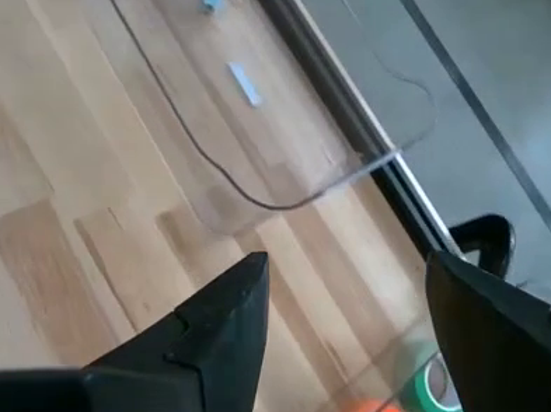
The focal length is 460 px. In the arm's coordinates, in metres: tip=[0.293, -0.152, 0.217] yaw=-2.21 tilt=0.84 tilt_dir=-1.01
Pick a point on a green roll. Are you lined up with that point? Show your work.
Green roll: pixel (432, 402)
Going straight down, the gripper lands at: (198, 342)
Error right in the image ~ 0.172 m
Error up in the image ~ -0.038 m
Image right, in the arm's axes = (cos(yaw), sin(yaw)) = (cos(-2.21), sin(-2.21)) = (-0.597, -0.803)
Image up, in the arm's axes = (-sin(yaw), cos(yaw)) = (0.803, -0.597)
Move = error right * image right + error up * image up = 0.172 * (-0.597, -0.803) + (-0.038) * (0.803, -0.597) = (-0.133, -0.115) m
New position = tip + move = (0.293, -0.152) + (-0.133, -0.115) = (0.160, -0.267) m
Distance to move = sqrt((-0.133)**2 + (-0.115)**2) = 0.176 m
Lined up (within 0.02 m)? 0.176 >= 0.02, so no
